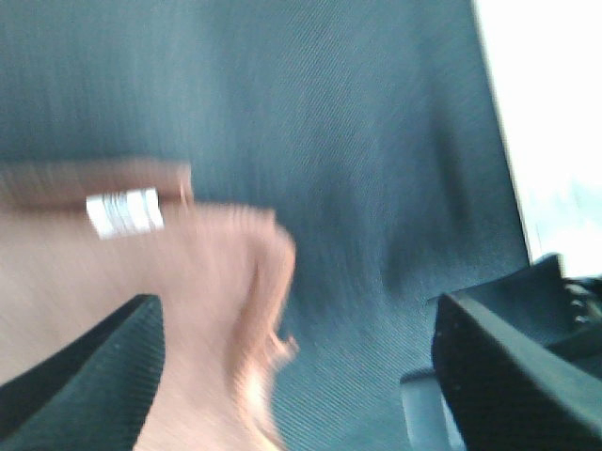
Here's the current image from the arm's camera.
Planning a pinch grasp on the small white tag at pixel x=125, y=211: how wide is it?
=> 1.8cm.
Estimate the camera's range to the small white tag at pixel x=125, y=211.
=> 20.7cm.
